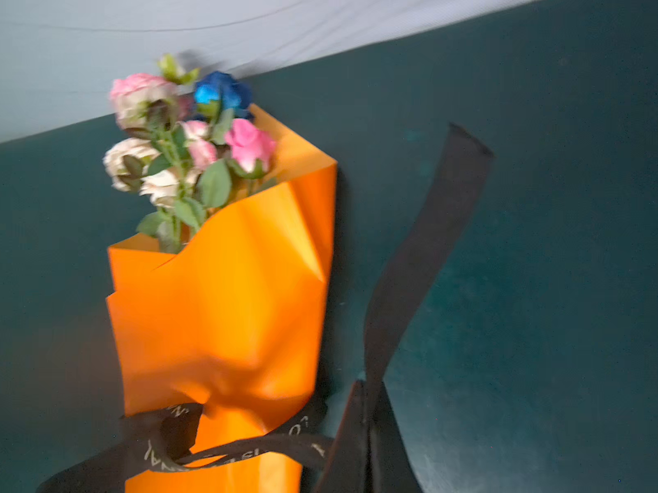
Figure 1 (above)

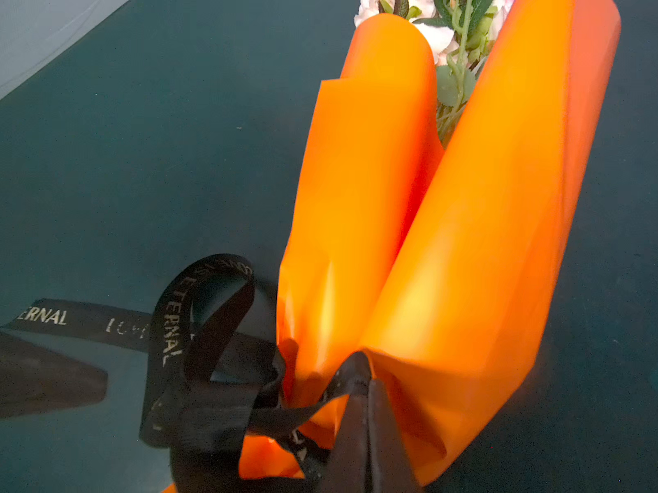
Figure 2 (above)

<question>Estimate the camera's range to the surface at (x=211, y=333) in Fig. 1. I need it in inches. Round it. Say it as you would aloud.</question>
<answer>twelve inches</answer>
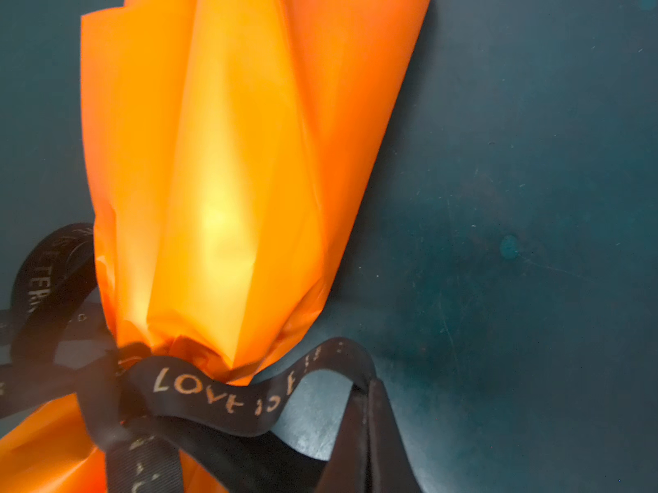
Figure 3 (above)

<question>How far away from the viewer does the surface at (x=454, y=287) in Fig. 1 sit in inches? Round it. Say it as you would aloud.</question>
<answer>ten inches</answer>
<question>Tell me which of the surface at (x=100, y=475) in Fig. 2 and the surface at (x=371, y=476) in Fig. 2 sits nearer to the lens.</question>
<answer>the surface at (x=371, y=476) in Fig. 2</answer>
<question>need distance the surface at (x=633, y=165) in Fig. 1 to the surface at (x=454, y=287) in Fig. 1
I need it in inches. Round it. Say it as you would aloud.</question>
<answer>eight inches</answer>
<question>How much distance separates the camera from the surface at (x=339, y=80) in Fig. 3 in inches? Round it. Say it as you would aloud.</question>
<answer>five inches</answer>
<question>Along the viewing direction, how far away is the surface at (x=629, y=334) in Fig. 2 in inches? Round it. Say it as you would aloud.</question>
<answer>six inches</answer>
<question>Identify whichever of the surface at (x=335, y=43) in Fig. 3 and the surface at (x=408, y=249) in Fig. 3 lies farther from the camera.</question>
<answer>the surface at (x=408, y=249) in Fig. 3</answer>
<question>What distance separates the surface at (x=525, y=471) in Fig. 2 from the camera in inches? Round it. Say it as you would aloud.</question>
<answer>six inches</answer>
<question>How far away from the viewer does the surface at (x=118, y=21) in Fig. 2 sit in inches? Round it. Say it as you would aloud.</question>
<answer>eighteen inches</answer>
